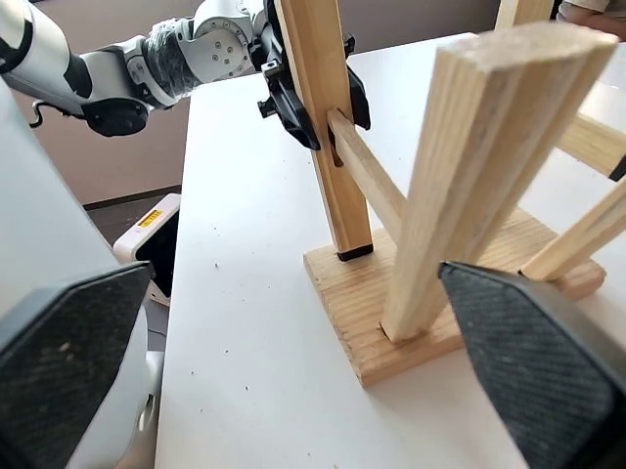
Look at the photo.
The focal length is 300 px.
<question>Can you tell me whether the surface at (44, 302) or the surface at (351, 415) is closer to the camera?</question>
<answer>the surface at (44, 302)</answer>
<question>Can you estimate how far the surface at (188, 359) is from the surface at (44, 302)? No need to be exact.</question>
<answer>23 cm</answer>
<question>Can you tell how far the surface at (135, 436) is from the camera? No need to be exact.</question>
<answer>23 cm</answer>
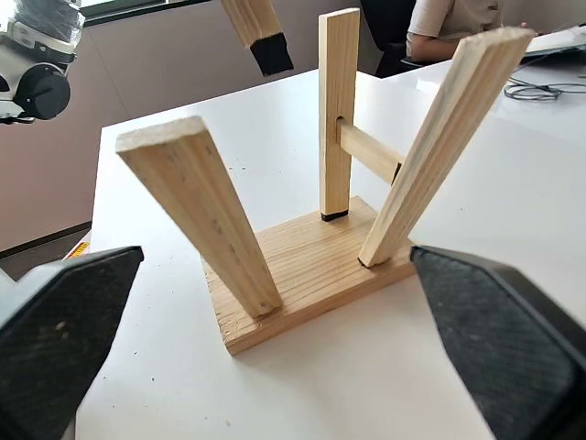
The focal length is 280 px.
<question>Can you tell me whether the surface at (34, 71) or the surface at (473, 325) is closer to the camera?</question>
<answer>the surface at (473, 325)</answer>
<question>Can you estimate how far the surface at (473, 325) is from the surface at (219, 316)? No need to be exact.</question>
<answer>25 cm</answer>
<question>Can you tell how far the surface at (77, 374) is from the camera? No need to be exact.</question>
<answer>7 cm</answer>
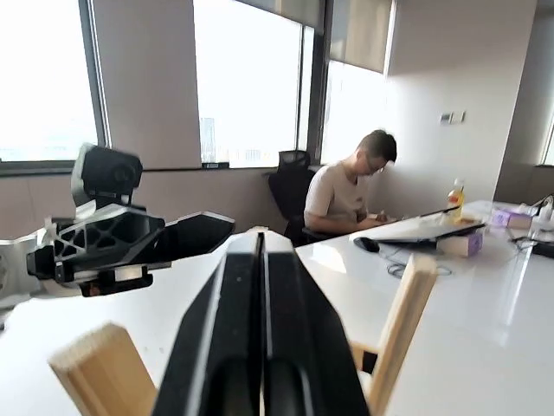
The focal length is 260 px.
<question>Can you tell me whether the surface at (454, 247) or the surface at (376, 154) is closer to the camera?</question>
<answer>the surface at (454, 247)</answer>
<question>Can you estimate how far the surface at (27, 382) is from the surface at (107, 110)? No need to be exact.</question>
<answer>119 cm</answer>
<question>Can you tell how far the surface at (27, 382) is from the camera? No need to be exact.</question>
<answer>37 cm</answer>
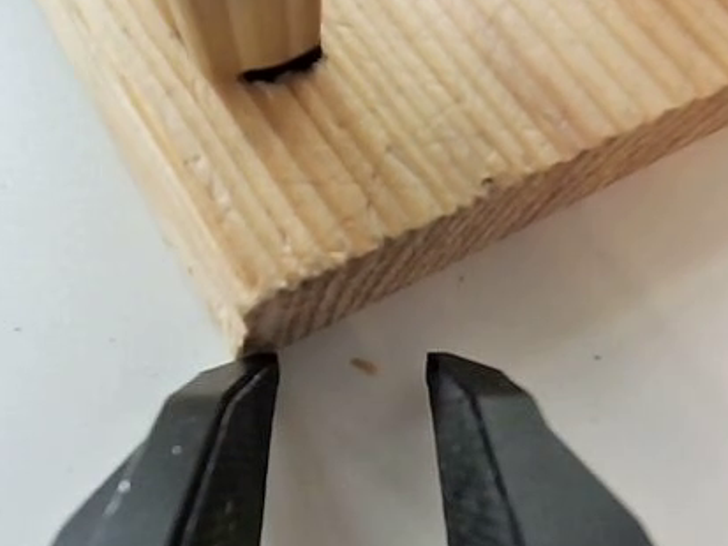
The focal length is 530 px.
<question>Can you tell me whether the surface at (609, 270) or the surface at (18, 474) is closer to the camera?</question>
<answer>the surface at (18, 474)</answer>
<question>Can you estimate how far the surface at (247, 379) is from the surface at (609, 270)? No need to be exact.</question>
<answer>8 cm</answer>
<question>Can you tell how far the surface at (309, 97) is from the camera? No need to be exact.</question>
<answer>10 cm</answer>
